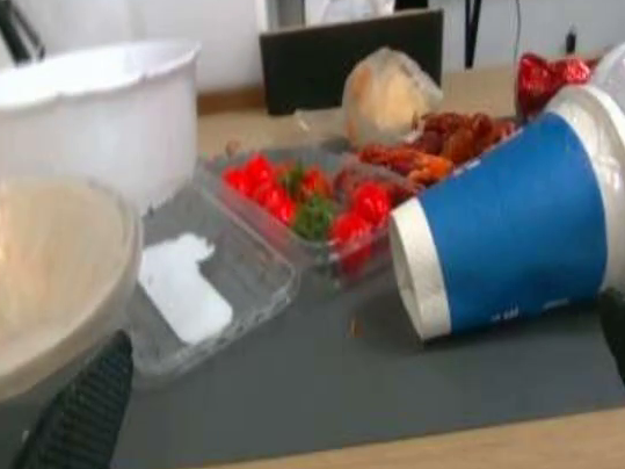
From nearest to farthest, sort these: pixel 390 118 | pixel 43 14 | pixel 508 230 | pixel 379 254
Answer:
pixel 508 230, pixel 379 254, pixel 390 118, pixel 43 14

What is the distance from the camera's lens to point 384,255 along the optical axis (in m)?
0.35

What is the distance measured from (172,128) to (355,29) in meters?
0.29

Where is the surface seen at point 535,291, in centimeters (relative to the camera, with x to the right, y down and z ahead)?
(10.7, 2.1, 27.0)

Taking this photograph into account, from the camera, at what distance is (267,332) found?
308 mm

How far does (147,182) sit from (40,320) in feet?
0.54

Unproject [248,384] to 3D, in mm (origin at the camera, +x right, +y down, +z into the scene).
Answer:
(-31, 56, 274)

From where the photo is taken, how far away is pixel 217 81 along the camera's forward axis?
758 millimetres

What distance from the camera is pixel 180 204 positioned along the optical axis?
450mm

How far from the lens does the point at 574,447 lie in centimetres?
21.9

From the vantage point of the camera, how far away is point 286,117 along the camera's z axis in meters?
0.69

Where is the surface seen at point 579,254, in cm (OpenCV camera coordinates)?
(12.5, 0.8, 26.2)

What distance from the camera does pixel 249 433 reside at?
0.25 meters

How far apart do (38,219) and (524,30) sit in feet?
9.69

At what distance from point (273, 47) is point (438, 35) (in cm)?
20.0

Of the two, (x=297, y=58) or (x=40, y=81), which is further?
(x=297, y=58)

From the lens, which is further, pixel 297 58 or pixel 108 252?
pixel 297 58

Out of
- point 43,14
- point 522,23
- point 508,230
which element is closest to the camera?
point 508,230

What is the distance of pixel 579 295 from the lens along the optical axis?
0.908 feet

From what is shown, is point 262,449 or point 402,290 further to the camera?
point 402,290

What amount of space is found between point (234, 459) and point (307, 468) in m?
0.03

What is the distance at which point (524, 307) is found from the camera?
27.5 centimetres

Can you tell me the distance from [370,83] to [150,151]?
0.20m
